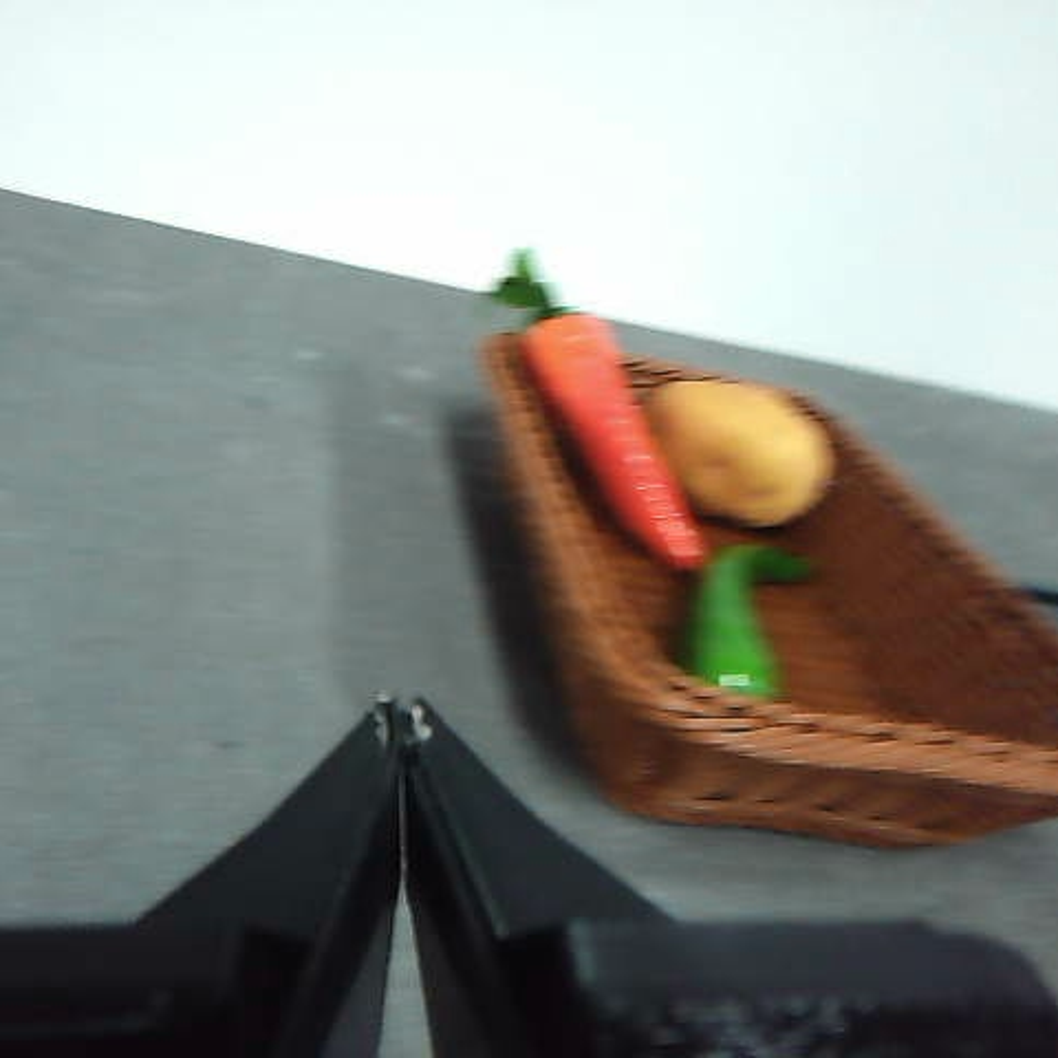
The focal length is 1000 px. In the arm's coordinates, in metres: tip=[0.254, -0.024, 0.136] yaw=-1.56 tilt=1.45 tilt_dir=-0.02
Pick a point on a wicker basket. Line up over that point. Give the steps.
Wicker basket: pixel (829, 759)
Going straight down, the gripper lands: below the image
Error right in the image: about 0.133 m
Error up in the image: about 0.103 m
Image right, in the arm's axes = (cos(yaw), sin(yaw)) = (cos(-1.56), sin(-1.56)) = (0.011, -1.000)
Image up, in the arm's axes = (-sin(yaw), cos(yaw)) = (1.000, 0.011)
Move = error right * image right + error up * image up = 0.133 * (0.011, -1.000) + 0.103 * (1.000, 0.011) = (0.104, -0.132) m
Target = tip + move = (0.254, -0.024) + (0.104, -0.132) = (0.358, -0.156) m
Length of the move = sqrt(0.104^2 + (-0.132)^2) = 0.168 m
Lined up already (within 0.02 m)? 0.168 >= 0.02, so no
